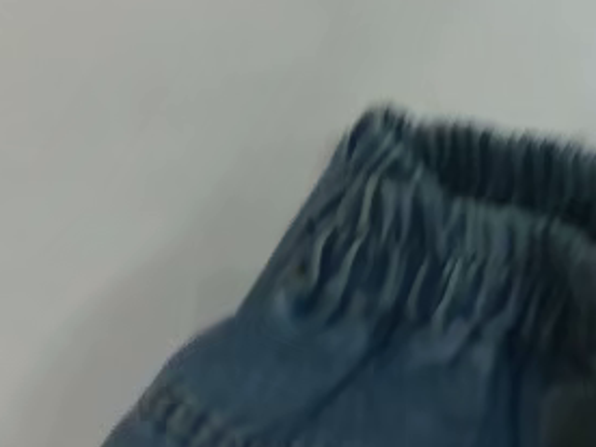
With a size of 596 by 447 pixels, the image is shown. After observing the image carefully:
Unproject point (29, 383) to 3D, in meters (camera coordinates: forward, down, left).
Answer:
(0.444, 0.051, 0.086)

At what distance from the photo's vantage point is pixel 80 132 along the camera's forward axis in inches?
18.97

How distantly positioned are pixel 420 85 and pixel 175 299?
12.4 cm

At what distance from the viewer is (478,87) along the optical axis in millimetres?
500

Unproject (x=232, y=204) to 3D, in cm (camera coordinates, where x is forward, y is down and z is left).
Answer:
(47.2, -0.7, 2.3)

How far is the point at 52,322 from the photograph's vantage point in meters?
0.453

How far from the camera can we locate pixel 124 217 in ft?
1.537

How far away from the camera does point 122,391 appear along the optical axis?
44.4cm

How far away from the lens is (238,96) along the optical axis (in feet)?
1.608

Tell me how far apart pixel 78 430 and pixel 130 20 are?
0.509ft

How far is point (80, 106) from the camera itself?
0.486m

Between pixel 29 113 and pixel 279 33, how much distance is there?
0.095 meters

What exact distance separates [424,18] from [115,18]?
11.7 cm

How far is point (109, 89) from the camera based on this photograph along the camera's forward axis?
19.27 inches

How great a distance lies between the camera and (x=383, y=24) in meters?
0.510

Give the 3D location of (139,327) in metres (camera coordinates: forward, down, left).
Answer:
(0.452, 0.034, 0.052)

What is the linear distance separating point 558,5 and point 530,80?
40 millimetres

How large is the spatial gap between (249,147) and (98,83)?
0.196 feet
